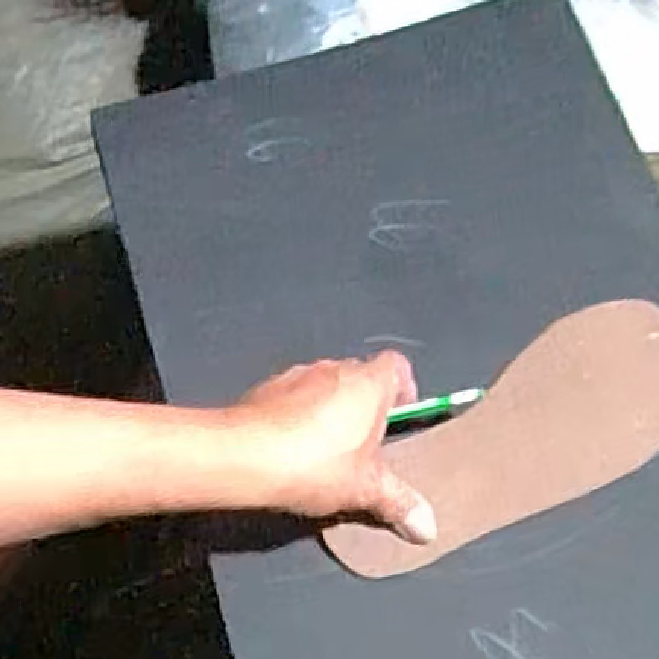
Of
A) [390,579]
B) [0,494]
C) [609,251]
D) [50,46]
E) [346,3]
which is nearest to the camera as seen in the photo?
[0,494]

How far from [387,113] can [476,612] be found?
34.2cm

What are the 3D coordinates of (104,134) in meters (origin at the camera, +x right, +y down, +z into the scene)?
(-0.161, -0.139, 0.690)

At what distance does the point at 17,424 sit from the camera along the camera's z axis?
1.350 feet

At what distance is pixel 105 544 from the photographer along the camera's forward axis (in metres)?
0.516

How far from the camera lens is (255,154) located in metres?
0.672

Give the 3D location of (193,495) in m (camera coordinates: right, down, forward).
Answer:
(-0.063, 0.077, 0.441)

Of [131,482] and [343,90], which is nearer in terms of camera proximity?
[131,482]

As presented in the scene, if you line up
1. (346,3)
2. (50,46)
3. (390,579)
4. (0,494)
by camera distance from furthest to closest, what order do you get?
(50,46) → (346,3) → (390,579) → (0,494)

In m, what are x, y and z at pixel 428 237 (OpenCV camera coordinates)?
(0.065, -0.060, 0.635)

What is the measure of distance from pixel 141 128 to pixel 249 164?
0.279ft

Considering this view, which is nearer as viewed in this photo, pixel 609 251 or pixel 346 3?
pixel 609 251

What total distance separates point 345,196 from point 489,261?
0.107 m

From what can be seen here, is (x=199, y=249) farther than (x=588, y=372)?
Yes

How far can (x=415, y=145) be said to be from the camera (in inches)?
26.08

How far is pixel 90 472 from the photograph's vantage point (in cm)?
42.1

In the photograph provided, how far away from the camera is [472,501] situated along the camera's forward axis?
0.544m

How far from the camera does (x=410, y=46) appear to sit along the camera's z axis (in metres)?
0.693

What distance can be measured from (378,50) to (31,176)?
548 millimetres

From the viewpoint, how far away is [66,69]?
3.507ft

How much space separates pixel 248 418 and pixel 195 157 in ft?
0.870

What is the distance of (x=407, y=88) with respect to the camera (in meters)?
0.679

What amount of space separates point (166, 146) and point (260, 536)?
0.295m
